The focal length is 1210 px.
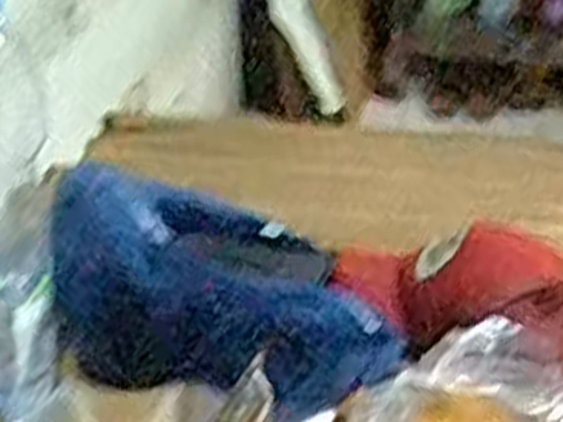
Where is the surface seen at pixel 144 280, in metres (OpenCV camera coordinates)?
(-0.104, 0.053, 0.937)

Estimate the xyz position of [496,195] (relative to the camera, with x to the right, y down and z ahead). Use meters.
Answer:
(0.238, -0.017, 1.335)

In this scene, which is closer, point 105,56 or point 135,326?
point 135,326

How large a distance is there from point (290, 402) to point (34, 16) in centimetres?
99.3

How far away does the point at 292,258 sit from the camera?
1.041 m

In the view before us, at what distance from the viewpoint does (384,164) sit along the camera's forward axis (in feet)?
4.582

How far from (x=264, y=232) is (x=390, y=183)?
36.8 centimetres

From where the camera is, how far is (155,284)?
0.936m

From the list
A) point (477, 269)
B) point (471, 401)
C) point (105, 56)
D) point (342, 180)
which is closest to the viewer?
point (471, 401)

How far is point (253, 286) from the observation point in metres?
0.938

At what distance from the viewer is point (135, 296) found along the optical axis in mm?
937

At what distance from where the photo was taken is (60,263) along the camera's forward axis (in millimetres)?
934

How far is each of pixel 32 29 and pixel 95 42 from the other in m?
0.370

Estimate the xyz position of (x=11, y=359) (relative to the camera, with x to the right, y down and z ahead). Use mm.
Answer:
(-201, 111, 923)

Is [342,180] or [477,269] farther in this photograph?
[342,180]

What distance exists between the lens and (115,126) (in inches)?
58.68

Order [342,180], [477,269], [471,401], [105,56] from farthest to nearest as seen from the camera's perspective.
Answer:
1. [105,56]
2. [342,180]
3. [477,269]
4. [471,401]

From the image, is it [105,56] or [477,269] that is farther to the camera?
[105,56]

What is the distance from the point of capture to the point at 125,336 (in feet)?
3.071

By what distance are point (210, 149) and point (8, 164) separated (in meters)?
0.532

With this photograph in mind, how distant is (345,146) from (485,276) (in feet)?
1.187

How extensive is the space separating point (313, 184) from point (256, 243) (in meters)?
0.368

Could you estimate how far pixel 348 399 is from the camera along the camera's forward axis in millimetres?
955
